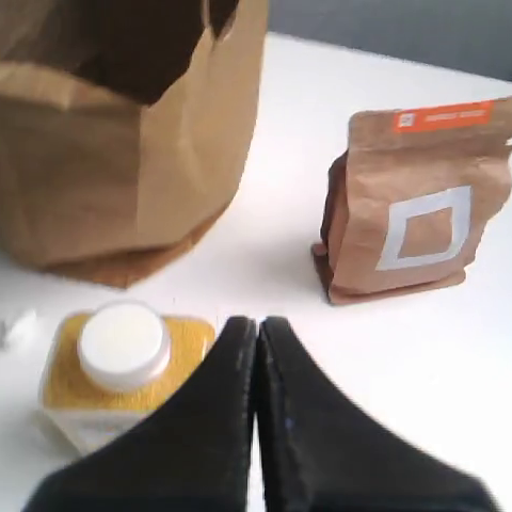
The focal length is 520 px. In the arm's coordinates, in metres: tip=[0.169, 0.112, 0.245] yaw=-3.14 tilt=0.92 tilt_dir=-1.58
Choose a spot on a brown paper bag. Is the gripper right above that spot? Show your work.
Brown paper bag: at (419, 181)
Spot straight below the gripper: (233, 505)
Gap right in the image ~ 0.119 m
Gap up in the image ~ 0.190 m
Image right, in the arm's axes = (cos(yaw), sin(yaw)) = (cos(-3.14), sin(-3.14)) = (-1.000, -0.002)
Image up, in the arm's axes = (-sin(yaw), cos(yaw)) = (0.002, -1.000)
Move = gap right * image right + gap up * image up = 0.119 * (-1.000, -0.002) + 0.190 * (0.002, -1.000) = (-0.119, -0.190) m
New position = tip + move = (0.169, 0.112) + (-0.119, -0.190) = (0.050, -0.078) m
Length of the move = sqrt((-0.119)**2 + (-0.190)**2) = 0.224 m
Lined up (within 0.02 m)? 0.224 >= 0.02, so no
